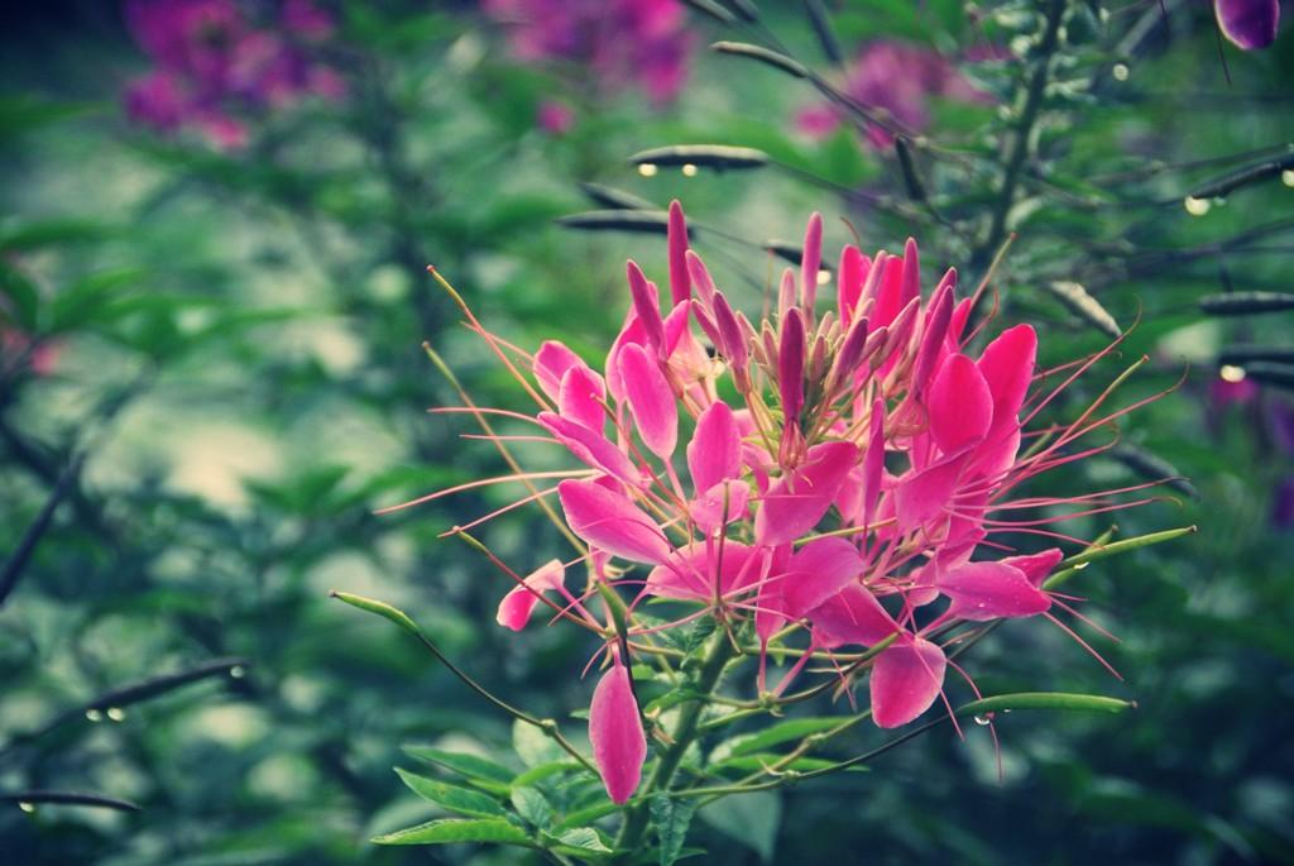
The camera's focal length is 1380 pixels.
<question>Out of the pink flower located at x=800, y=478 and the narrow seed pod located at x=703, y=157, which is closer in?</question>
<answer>pink flower</answer>
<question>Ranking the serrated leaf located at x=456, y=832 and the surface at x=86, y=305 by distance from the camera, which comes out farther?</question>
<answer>surface at x=86, y=305</answer>
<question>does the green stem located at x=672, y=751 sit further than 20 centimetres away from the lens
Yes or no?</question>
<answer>Yes.</answer>
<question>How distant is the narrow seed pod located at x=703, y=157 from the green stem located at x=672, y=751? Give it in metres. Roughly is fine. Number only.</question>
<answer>0.13</answer>
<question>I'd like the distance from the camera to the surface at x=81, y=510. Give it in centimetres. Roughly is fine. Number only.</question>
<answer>45</answer>
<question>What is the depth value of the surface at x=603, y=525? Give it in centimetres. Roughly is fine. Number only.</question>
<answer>25</answer>
